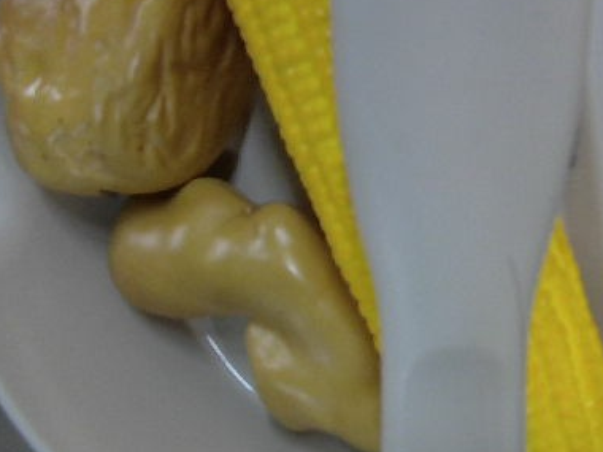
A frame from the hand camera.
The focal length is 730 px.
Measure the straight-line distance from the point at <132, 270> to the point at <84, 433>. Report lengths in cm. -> roughly 5cm
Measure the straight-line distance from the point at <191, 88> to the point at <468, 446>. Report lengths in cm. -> roughly 12cm
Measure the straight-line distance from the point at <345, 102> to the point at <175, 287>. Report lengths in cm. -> roughly 10cm
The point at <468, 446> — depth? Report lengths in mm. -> roughly 103mm
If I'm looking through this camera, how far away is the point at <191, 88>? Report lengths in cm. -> roughly 19cm
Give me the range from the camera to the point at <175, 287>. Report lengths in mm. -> roughly 205mm
